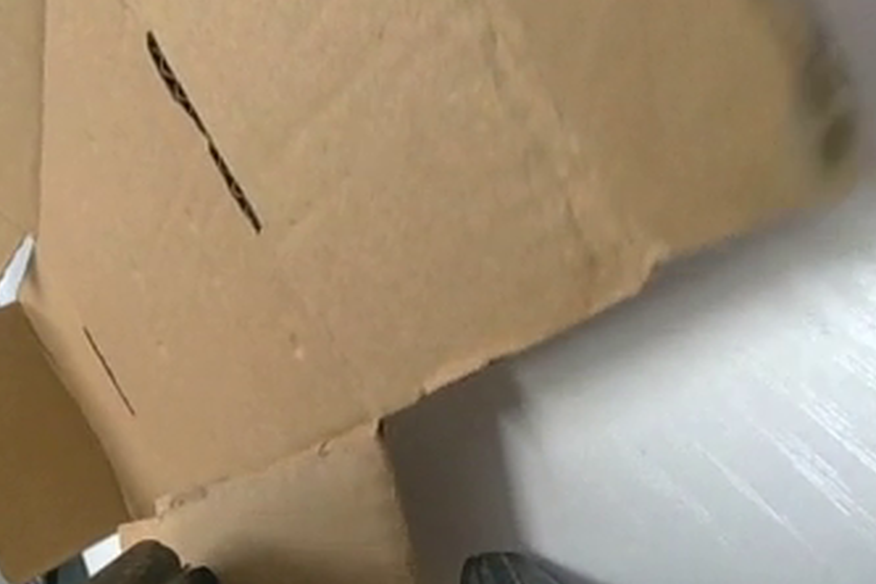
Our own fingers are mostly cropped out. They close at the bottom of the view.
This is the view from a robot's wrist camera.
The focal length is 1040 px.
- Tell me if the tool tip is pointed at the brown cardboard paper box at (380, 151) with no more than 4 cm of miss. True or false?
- false
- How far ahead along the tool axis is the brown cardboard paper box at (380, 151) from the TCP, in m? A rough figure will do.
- 0.02 m
